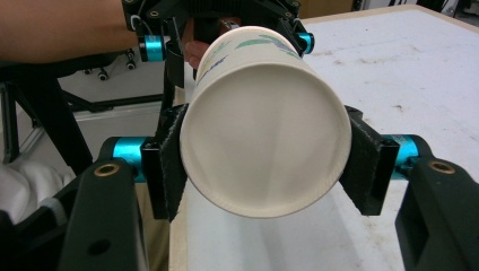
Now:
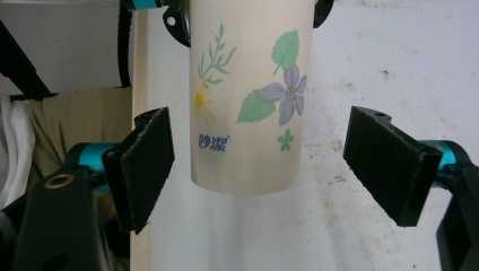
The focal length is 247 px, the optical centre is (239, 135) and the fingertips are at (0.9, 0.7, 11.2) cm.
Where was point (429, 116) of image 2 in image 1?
[457, 136]
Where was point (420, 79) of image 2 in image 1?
[436, 107]
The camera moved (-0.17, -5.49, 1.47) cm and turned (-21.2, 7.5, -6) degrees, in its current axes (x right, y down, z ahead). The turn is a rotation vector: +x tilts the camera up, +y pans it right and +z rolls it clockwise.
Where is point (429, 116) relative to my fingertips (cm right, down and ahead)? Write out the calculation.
In image 1: (457, 136)
Lens distortion: small
Corrected for the turn = (457, 136) rotated by (21.2, -7.5, 6) degrees = (417, 66)
Disparity in y = 66 − 116 = -50 px
Pixels from centre = 66 − 135 = -69 px
Depth = (focal length × move down − pixels from centre × move ahead) / disparity = (247 × (-5.49) − (-69) × 1.47) / (-50) = (-1356.03 − (-101.43)) / (-50) = -1254.6 / (-50) = 25.1 cm
Right of the camera ≈ 19.6 cm
Down from the camera ≈ -1.9 cm
Offset = (right, down, depth) − fingertips = (19.6, -1.9, 25.1) − (0.9, 0.7, 11.2) = (18.7, -2.6, 13.9) cm
Would closing now pinch that exact spot? no
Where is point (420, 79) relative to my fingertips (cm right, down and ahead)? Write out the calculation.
In image 1: (436, 107)
Lens distortion: small
Corrected for the turn = (436, 107) rotated by (21.2, -7.5, 6) degrees = (410, 34)
Disparity in y = 34 − 79 = -45 px
Pixels from centre = 34 − 135 = -101 px
Depth = (focal length × move down − pixels from centre × move ahead) / disparity = (247 × (-5.49) − (-101) × 1.47) / (-45) = (-1356.03 − (-148.47)) / (-45) = -1207.56 / (-45) = 26.8 cm
Right of the camera ≈ 20.0 cm
Down from the camera ≈ -6.1 cm
Offset = (right, down, depth) − fingertips = (20.0, -6.1, 26.8) − (0.9, 0.7, 11.2) = (19.1, -6.8, 15.6) cm
Would closing now pinch that exact spot? no
